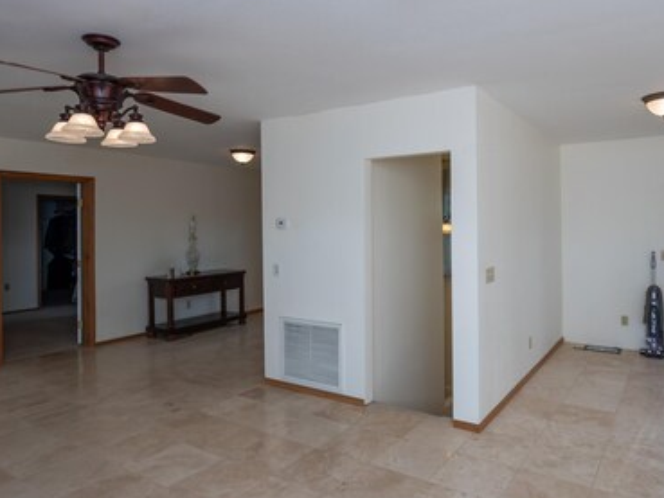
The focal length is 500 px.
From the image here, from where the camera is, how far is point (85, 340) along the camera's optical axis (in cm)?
663

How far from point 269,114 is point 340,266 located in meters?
1.47

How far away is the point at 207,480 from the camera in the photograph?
2.97 m

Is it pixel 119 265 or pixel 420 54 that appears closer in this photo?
pixel 420 54

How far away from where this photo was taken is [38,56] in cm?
309

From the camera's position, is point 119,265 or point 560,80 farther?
point 119,265

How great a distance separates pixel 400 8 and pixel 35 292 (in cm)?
959

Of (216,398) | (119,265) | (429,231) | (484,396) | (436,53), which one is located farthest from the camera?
(119,265)

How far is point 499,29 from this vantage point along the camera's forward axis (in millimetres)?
2471

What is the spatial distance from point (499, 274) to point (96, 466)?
309 cm

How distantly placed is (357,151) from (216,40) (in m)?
1.58

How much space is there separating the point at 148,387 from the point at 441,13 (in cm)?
414

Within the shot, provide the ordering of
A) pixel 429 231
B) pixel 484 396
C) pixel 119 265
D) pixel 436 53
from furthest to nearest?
1. pixel 119 265
2. pixel 429 231
3. pixel 484 396
4. pixel 436 53

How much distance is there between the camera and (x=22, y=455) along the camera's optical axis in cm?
345

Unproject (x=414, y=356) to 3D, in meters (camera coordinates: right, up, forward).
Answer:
(0.87, -1.11, 4.98)

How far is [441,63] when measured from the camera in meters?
3.00

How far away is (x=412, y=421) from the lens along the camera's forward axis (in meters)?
3.73

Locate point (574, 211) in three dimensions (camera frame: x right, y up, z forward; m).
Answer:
(2.97, 0.46, 5.76)

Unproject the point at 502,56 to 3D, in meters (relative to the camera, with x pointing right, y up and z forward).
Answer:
(1.01, 1.12, 2.84)

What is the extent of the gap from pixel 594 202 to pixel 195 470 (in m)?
5.07

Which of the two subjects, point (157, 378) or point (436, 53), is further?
point (157, 378)

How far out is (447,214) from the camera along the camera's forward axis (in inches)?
239

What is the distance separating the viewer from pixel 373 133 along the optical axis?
3.97 metres
